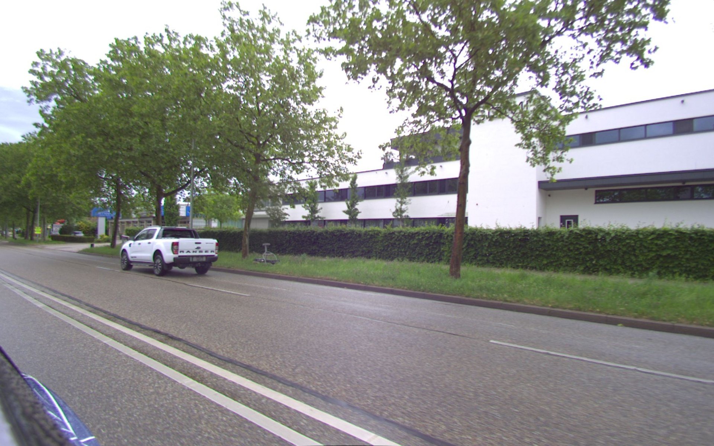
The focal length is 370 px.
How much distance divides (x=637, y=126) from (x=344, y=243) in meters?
20.2

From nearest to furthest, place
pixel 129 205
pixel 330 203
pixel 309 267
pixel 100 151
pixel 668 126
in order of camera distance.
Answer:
pixel 309 267 → pixel 100 151 → pixel 668 126 → pixel 129 205 → pixel 330 203

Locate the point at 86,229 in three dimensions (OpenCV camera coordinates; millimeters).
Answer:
(-55215, 1601, 77385)

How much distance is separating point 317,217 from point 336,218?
319cm

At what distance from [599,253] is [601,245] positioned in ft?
0.94

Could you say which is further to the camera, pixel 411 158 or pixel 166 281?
pixel 411 158

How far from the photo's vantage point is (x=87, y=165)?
1979 cm

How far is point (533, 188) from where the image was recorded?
2528cm

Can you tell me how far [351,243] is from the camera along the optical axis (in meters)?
19.7

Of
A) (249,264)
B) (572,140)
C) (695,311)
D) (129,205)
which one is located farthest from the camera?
(129,205)

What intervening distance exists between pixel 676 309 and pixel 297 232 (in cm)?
1805

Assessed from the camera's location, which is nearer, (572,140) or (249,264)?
(572,140)

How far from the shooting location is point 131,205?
34.6 meters

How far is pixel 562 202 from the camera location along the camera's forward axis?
26.3 meters

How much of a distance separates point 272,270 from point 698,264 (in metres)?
13.8

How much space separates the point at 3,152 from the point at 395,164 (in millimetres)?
51190

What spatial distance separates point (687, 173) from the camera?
20428 mm

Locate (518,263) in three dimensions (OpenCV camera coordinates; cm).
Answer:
(642, 155, 1424)

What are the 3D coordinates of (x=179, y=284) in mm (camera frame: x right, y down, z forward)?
(-5164, 1851, 11167)

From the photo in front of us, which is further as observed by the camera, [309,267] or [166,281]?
[309,267]

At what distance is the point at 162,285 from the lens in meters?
11.0

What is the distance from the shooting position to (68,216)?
161 ft

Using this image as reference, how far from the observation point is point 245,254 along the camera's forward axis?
60.2ft
